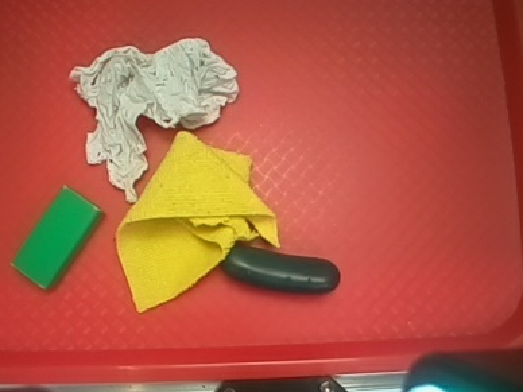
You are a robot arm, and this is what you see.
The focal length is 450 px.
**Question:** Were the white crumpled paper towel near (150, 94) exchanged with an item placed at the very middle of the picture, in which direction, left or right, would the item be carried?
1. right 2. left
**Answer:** 2.

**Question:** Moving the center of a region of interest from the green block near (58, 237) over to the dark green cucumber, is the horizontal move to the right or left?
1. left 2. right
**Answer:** 2.

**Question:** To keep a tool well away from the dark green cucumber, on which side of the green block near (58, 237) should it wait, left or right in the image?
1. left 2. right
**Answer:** 1.

